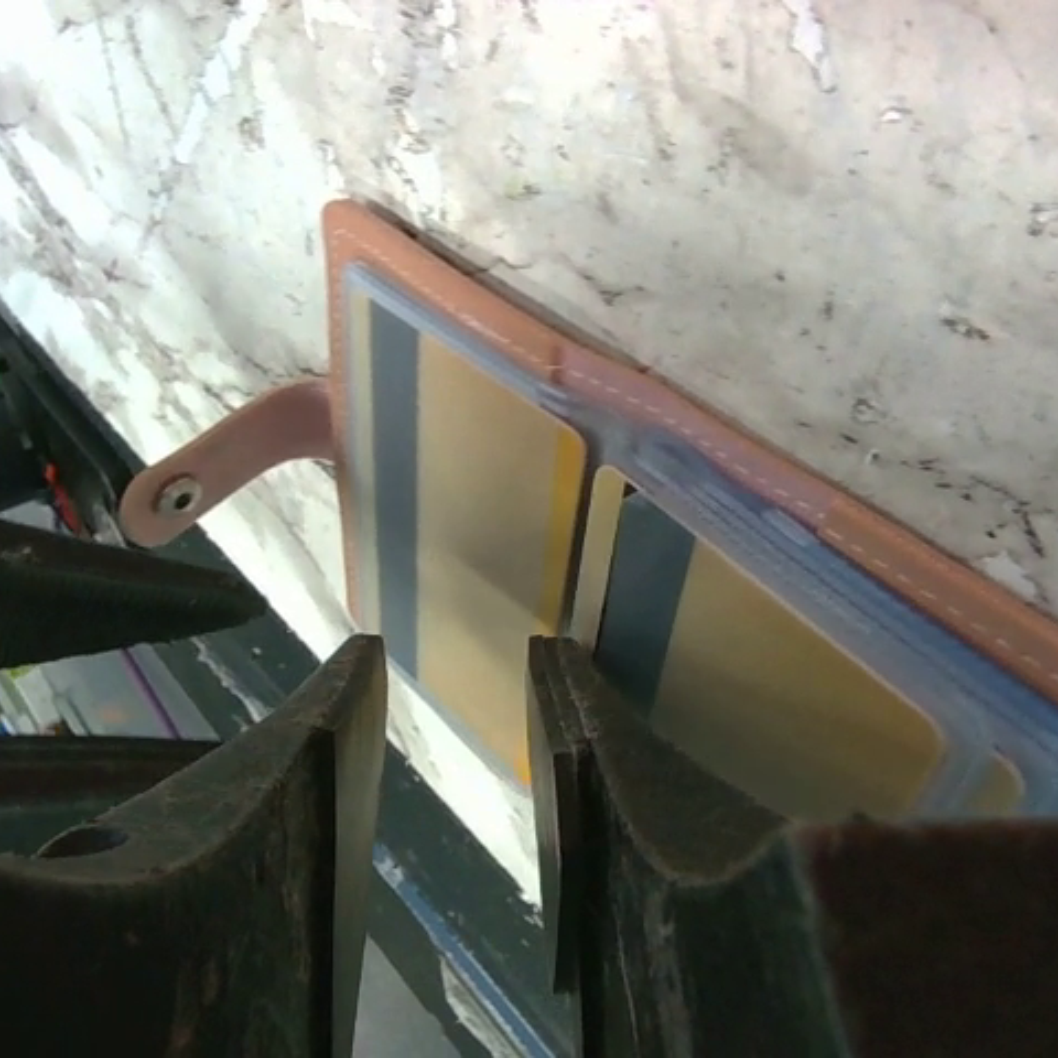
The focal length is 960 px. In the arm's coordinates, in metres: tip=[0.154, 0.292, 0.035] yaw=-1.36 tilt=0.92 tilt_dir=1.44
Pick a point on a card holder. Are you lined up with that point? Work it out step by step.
Card holder: at (563, 508)
Spot straight below the gripper: (528, 616)
Offset right in the picture ≈ 0.007 m
Offset up in the picture ≈ 0.025 m
Picture right, in the arm's axes = (cos(yaw), sin(yaw)) = (cos(-1.36), sin(-1.36)) = (0.209, -0.978)
Picture up, in the arm's axes = (-sin(yaw), cos(yaw)) = (0.978, 0.209)
Move = offset right × picture right + offset up × picture up = 0.007 × (0.209, -0.978) + 0.025 × (0.978, 0.209) = (0.026, -0.002) m
New position = tip + move = (0.154, 0.292) + (0.026, -0.002) = (0.180, 0.290) m
Distance to move = √(0.026² + (-0.002)²) = 0.026 m
Lined up (within 0.02 m)? 0.026 ≥ 0.02, so no
